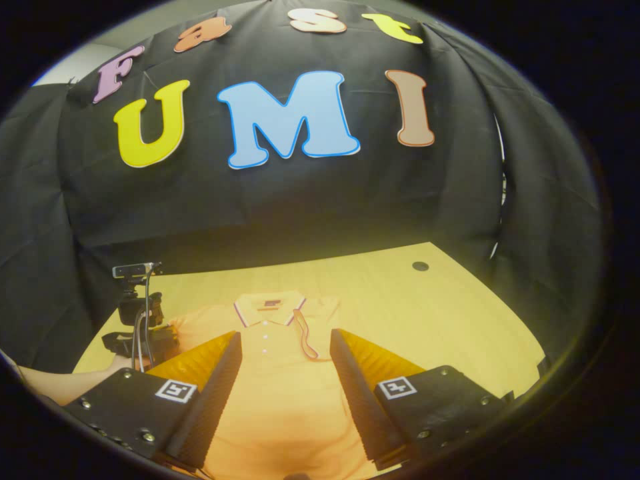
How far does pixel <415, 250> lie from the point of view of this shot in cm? Maybe 69.2 cm.
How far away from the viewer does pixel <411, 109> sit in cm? It's about 48.3 cm away.
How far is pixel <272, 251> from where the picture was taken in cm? Its depth is about 63.2 cm.
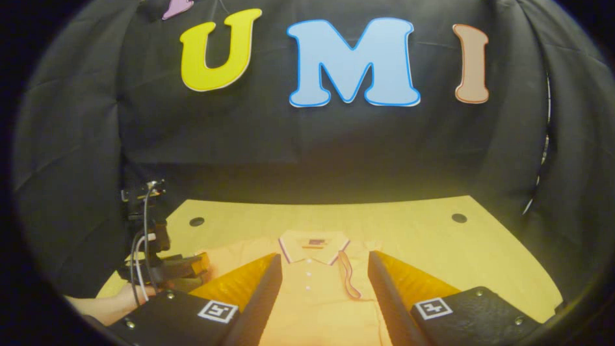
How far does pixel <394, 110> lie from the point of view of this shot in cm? Maybe 51.0 cm.
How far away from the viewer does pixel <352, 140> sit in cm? It's about 56.3 cm away.
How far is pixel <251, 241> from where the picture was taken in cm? Its depth is about 48.1 cm.
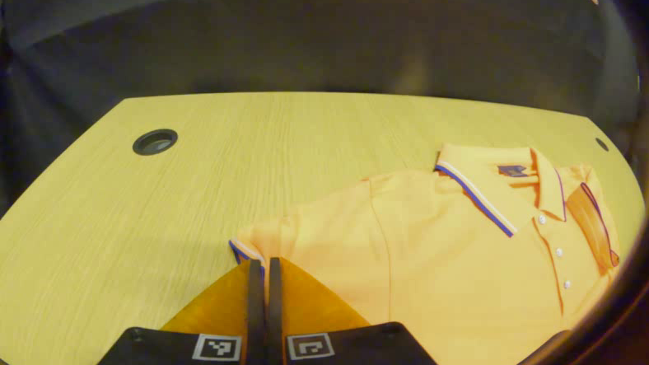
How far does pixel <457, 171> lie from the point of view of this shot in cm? Maybe 23.1 cm.
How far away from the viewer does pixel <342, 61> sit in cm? It's about 33.8 cm away.
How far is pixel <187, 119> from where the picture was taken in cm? Its depth is about 28.7 cm.
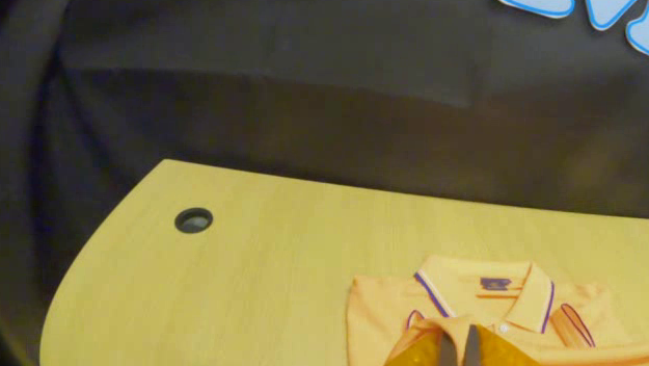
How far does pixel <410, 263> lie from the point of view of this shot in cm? Maybe 40.2 cm.
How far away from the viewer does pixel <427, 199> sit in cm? It's about 52.8 cm away.
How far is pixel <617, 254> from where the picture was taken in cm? Its depth is about 38.6 cm.
